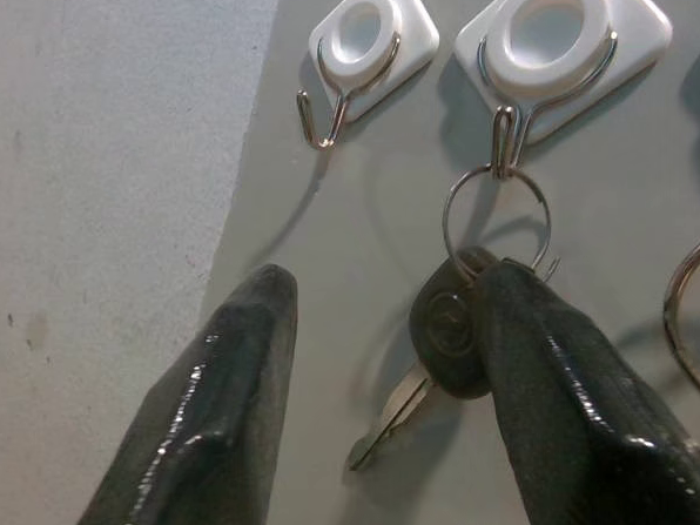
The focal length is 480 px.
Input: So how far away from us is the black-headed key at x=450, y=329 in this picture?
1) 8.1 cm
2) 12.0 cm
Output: 2
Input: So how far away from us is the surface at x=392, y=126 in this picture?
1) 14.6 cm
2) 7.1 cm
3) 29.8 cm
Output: 1
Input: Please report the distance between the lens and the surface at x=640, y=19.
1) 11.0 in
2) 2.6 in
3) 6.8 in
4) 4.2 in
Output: 4
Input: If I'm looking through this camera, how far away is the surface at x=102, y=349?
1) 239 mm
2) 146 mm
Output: 1
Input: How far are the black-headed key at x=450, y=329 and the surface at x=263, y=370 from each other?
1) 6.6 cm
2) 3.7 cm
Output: 1
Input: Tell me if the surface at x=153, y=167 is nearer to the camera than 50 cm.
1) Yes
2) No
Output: 1
